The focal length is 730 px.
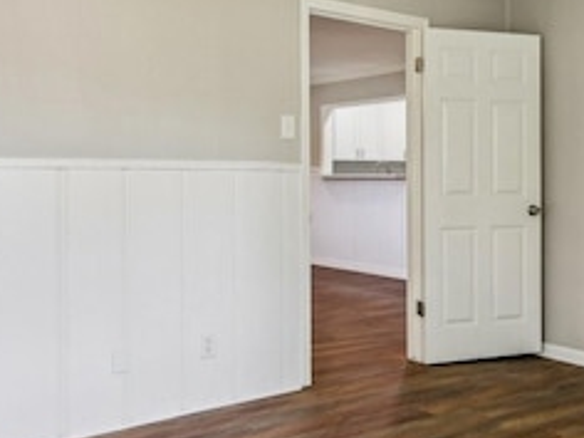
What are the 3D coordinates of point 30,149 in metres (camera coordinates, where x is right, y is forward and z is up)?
(-1.09, 3.21, 0.30)

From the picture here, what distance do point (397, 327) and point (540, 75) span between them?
2124mm

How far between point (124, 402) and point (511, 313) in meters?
2.39

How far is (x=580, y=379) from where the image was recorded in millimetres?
4056

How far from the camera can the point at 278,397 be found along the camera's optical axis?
3.84m

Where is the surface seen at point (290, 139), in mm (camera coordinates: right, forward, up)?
(8, 3930, 429)

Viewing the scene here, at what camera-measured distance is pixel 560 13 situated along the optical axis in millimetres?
4408

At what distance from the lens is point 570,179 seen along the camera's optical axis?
4.41m

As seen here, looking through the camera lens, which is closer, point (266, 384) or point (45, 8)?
point (45, 8)

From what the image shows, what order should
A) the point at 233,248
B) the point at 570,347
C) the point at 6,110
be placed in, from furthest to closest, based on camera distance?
the point at 570,347, the point at 233,248, the point at 6,110

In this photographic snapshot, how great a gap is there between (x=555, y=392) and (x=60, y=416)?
2448 mm

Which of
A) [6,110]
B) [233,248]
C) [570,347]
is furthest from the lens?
[570,347]

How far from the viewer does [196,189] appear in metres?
3.61

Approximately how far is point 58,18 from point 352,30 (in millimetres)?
3314

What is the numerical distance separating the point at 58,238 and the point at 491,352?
8.72 feet

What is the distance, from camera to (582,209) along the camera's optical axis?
14.3ft

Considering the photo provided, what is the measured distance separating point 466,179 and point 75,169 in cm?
228

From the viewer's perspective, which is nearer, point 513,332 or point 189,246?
point 189,246

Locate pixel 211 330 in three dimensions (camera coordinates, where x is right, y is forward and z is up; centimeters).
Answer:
(-38, 368, -54)

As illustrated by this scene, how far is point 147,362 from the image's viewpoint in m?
3.49

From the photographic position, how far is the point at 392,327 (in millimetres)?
5474

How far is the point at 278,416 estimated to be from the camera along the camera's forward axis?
3.53 meters

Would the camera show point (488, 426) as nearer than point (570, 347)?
Yes
